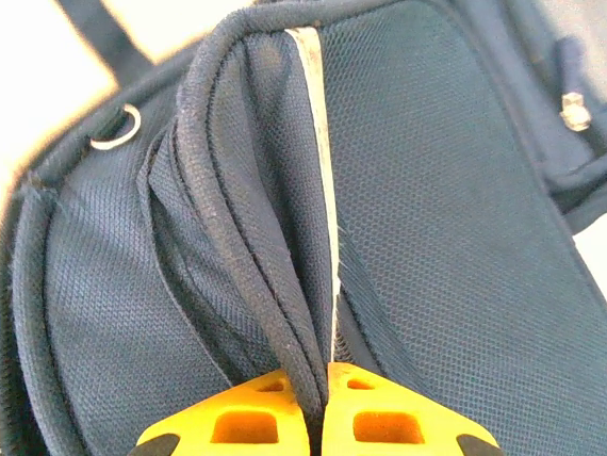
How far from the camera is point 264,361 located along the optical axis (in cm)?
10.0

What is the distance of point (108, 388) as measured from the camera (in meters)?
0.10

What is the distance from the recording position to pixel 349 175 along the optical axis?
0.12 m

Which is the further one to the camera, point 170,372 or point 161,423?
point 170,372

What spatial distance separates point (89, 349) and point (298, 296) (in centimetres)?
6.2

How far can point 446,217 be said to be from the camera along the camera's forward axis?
12.9 cm

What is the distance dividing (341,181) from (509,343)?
0.07 metres

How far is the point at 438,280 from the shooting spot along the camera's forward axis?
12.3 cm

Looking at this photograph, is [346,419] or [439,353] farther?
[439,353]

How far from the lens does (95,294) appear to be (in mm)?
108

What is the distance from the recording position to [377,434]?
0.07 metres

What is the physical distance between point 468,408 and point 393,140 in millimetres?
81

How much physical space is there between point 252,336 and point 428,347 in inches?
2.03

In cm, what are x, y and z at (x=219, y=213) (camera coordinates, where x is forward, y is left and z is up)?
(7.2, 1.4, 0.2)

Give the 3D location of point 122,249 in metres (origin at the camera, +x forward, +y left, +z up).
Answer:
(0.110, 0.047, -0.006)

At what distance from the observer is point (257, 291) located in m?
0.07

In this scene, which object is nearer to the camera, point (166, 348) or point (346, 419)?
point (346, 419)

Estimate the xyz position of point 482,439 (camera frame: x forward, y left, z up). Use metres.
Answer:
(0.061, -0.027, -0.032)

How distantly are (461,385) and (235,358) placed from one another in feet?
0.22

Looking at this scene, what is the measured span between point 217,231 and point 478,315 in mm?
91

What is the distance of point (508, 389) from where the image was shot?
12.4cm
